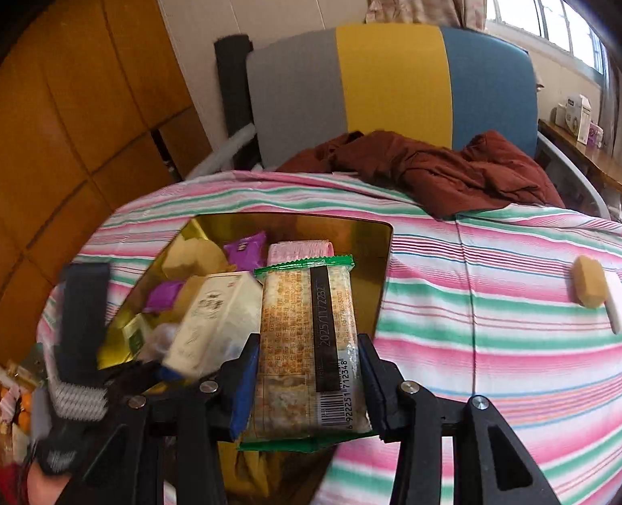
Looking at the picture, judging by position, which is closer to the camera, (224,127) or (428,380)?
(428,380)

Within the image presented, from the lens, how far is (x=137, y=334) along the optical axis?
0.705 ft

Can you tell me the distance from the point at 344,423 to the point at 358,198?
32.5 cm

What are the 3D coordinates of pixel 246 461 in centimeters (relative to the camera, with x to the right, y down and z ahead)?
(-4.2, 13.4, 11.4)

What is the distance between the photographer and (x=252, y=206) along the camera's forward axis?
0.403 metres

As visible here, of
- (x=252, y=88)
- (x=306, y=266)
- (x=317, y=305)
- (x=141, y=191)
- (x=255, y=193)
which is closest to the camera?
(x=317, y=305)

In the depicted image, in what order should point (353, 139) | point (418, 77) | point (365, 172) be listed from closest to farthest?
point (365, 172) < point (353, 139) < point (418, 77)

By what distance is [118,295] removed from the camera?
1.094ft

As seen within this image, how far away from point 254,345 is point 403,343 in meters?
0.142

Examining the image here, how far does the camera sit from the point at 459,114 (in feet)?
2.090

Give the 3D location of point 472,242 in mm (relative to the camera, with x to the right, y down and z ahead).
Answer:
(202, -17, 262)

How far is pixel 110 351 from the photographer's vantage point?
20.6 centimetres

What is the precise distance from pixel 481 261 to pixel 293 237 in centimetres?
22.8

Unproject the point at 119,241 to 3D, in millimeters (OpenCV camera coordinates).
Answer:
(-473, -38, 477)

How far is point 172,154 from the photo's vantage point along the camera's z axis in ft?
3.407

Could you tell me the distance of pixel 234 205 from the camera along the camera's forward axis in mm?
423

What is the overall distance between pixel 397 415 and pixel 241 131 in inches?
40.53

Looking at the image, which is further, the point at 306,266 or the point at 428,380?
the point at 428,380

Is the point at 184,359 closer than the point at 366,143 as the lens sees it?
Yes

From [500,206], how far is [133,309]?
51.0 cm

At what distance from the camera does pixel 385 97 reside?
0.698m

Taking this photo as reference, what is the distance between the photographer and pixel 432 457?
4.1 cm
